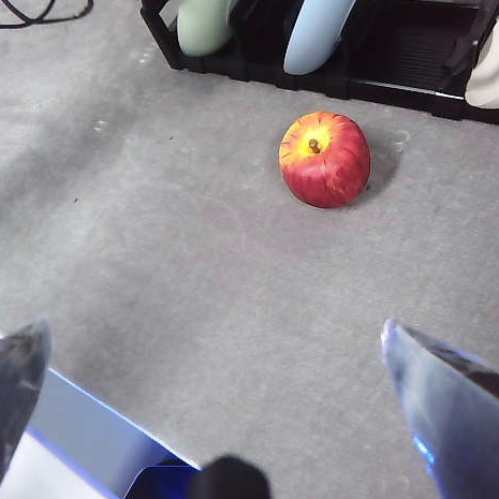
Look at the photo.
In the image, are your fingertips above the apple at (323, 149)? No.
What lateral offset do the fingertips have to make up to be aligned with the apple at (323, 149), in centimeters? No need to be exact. Centering the tool tip on the apple at (323, 149) calls for a sideways translation of 8 cm to the right.
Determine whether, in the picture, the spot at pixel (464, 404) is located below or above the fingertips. The spot at pixel (464, 404) appears below the fingertips in the picture.
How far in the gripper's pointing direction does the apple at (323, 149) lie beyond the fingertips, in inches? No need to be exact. To be level with the apple at (323, 149), the gripper must still advance 10 in.
